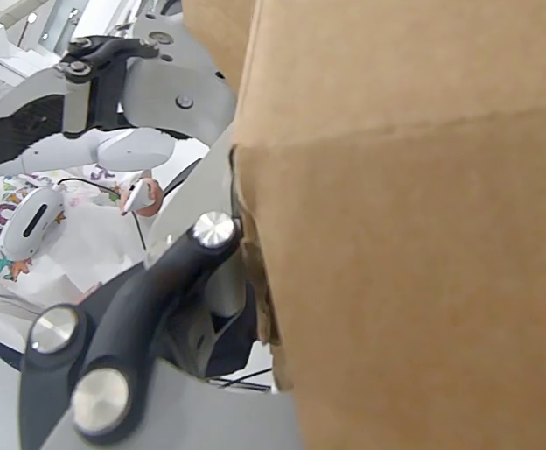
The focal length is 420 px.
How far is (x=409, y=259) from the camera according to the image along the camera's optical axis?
52mm

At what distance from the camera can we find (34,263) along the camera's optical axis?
0.894m

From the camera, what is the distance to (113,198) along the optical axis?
96.1 cm

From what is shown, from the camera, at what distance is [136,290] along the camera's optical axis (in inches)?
3.08

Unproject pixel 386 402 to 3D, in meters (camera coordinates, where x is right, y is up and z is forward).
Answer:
(0.014, -0.022, 0.058)

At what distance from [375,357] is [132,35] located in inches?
7.03

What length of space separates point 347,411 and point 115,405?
31mm

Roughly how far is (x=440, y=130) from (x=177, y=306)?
0.055m

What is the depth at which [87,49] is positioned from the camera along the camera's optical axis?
179mm

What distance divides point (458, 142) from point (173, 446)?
0.054 meters

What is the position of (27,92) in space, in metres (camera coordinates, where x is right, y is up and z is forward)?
(-0.094, 0.049, 0.153)

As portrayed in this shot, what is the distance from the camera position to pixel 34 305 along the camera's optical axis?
91.4 cm

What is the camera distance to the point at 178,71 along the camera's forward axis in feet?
0.581

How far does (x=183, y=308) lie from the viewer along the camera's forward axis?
81mm

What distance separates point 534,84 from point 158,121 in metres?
0.178

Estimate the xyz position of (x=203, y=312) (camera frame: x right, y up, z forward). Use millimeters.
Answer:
(-13, -15, 85)

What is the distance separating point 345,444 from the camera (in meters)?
0.061
